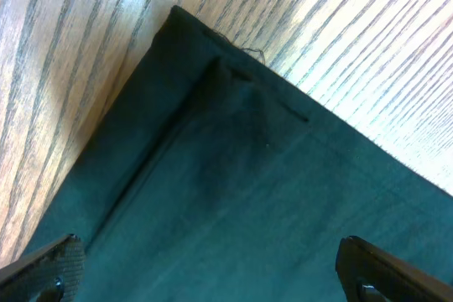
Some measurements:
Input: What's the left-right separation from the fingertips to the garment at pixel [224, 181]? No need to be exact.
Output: 9 mm to the right
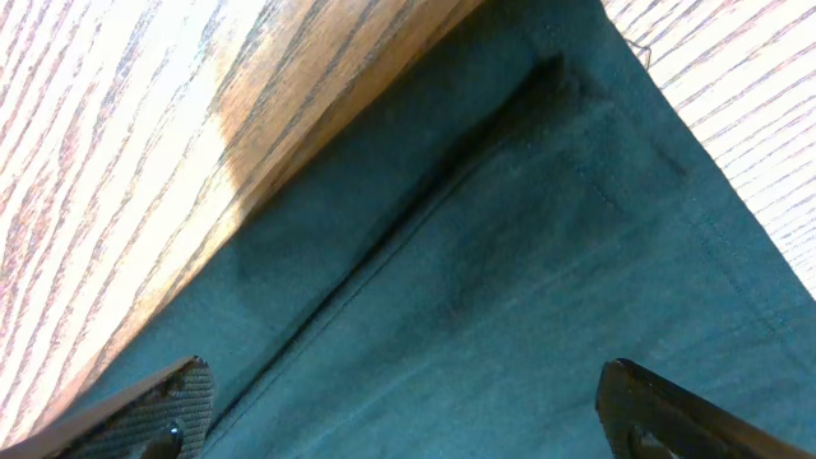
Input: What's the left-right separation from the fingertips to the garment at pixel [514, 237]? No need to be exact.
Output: 41 mm to the right
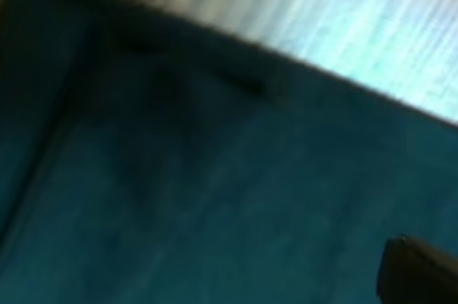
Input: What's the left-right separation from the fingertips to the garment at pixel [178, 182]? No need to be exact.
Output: 5 mm to the right
